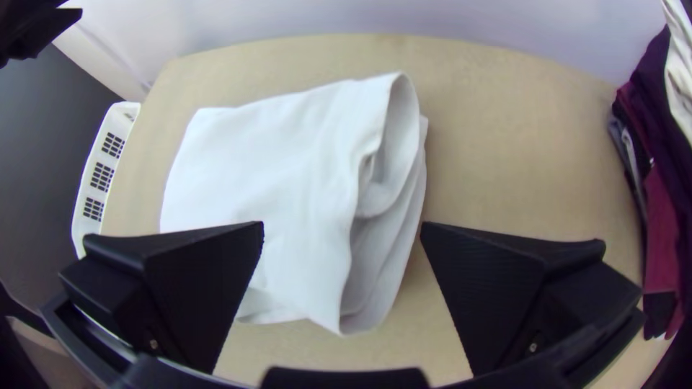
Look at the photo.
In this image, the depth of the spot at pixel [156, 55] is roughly 21.8 in.
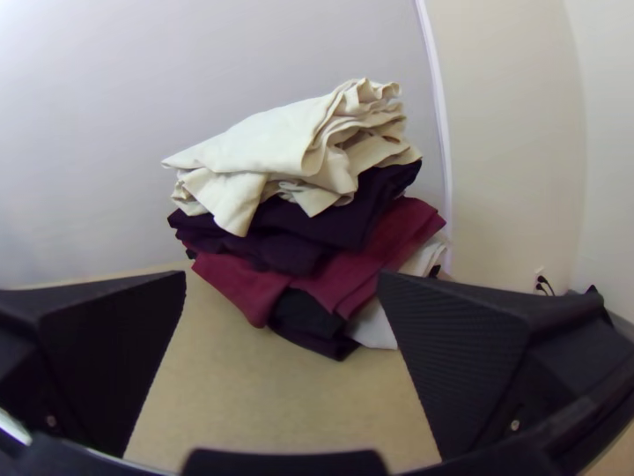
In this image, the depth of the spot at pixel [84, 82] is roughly 16.8 in.
